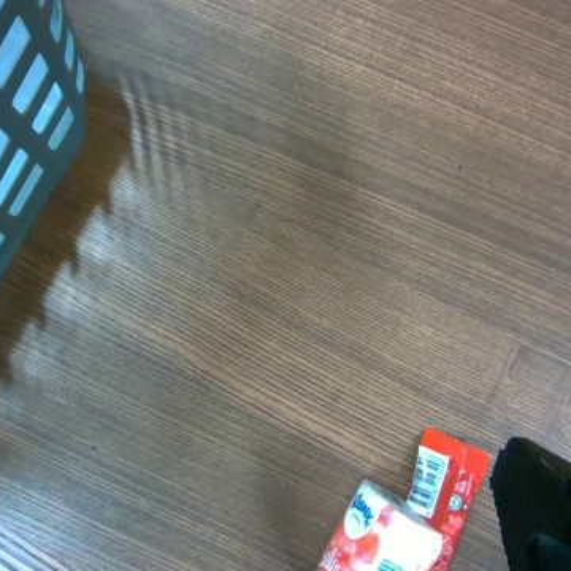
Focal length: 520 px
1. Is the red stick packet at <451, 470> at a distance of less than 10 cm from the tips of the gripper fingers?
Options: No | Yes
No
